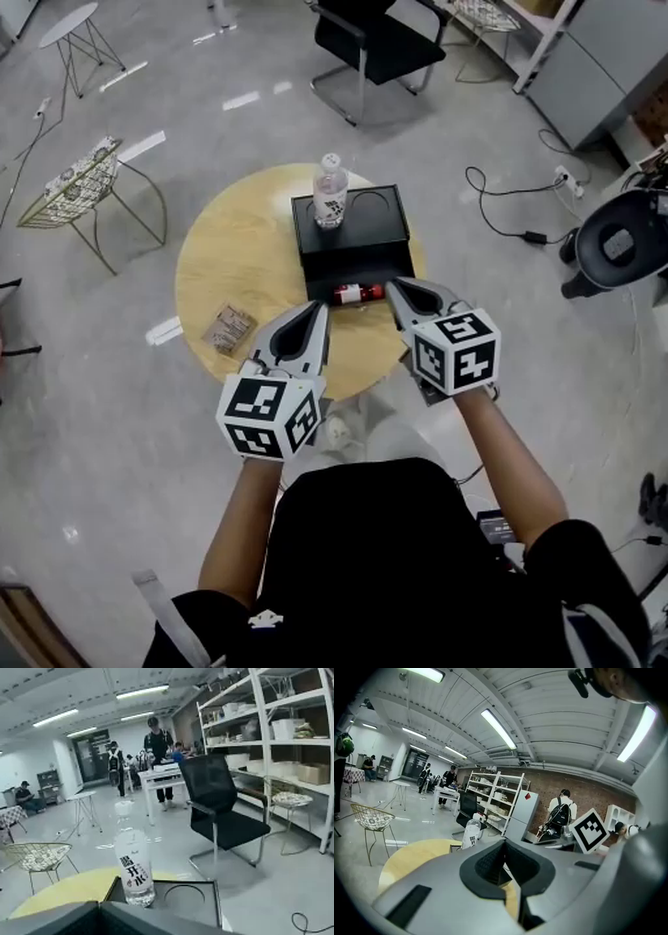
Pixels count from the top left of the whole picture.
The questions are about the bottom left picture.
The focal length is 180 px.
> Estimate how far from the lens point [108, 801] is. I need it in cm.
470.0cm
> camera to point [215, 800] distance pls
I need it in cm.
164.9cm
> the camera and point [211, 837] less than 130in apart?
yes
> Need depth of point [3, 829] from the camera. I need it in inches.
92.0in
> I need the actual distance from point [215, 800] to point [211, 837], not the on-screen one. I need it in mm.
410mm
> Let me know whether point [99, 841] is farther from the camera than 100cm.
yes
